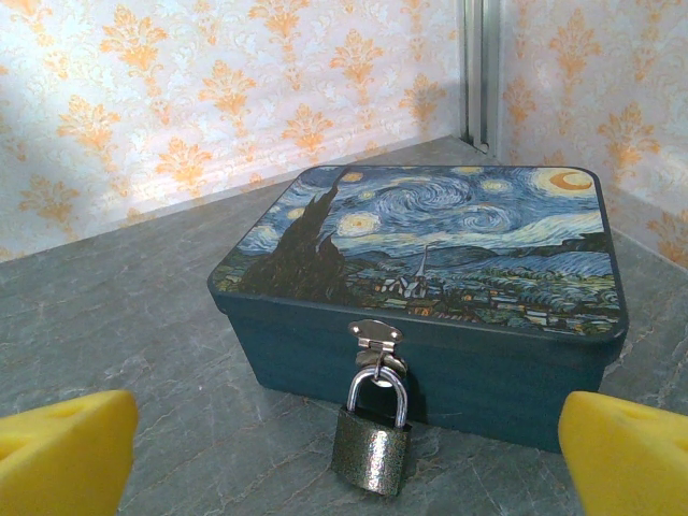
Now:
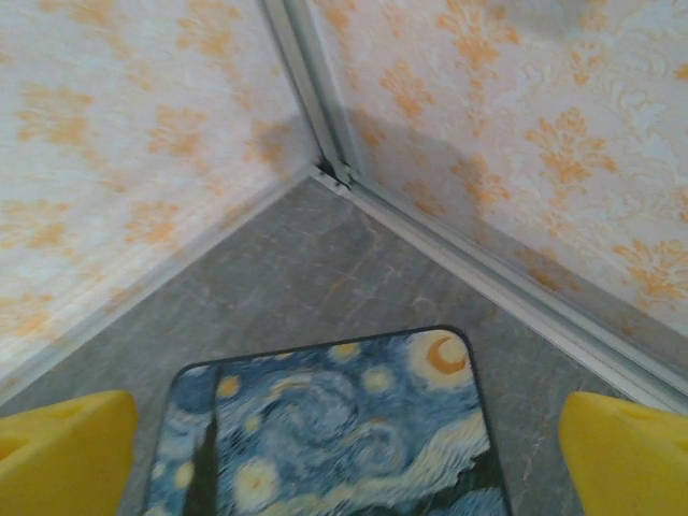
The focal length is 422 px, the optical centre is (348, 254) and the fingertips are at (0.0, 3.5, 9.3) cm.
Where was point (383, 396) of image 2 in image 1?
[498, 194]
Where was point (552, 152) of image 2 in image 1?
out of view
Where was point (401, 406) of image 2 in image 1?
[515, 200]
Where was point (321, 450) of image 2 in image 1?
[427, 214]
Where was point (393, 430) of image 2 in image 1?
[503, 211]
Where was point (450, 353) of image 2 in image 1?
[576, 180]
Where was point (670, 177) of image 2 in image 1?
out of view
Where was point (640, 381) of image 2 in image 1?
out of view
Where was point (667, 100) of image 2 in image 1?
out of view
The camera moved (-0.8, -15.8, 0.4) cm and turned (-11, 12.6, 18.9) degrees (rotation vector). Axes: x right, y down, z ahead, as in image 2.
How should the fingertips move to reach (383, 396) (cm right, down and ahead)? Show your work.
In image 1: (498, 194)
Lens distortion: small
With the camera's turn undone = (498, 194) rotated by (11, -12.6, -18.9) degrees = (366, 82)
Parallax in y = 82 - 396 = -314 px
Pixels from centre = 82 - 254 = -172 px
Depth = (focal length * move down - pixels from centre * move ahead) / parallax = (422 * (-15.8) - (-172) * 0.4) / (-314) = (-6667.6 - (-68.8)) / (-314) = -6598.8 / (-314) = 21.0 cm
Right of the camera = (x - centre x) * depth / focal length = (383 - 348) * 21.0 / 422 = 1.7 cm
Down from the camera = (y - centre y) * depth / focal length = (396 - 254) * 21.0 / 422 = 7.1 cm
From the fingertips = (right, down, depth) - fingertips = (1.7, 7.1, 21.0) - (0.0, 3.5, 9.3) = (1.7, 3.6, 11.7) cm
If I closed now, would that point be between the fingertips? no
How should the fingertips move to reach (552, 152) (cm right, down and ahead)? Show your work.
In image 1: out of view, so can't triangulate
Estimated depth: about 26.4 cm
Right of the camera: about 12.9 cm
Down from the camera: about -6.5 cm
From the fingertips = (right, down, depth) - fingertips = (12.9, -6.5, 26.4) - (0.0, 3.5, 9.3) = (12.9, -10.0, 17.1) cm
If I closed now, would that point be between the fingertips? no
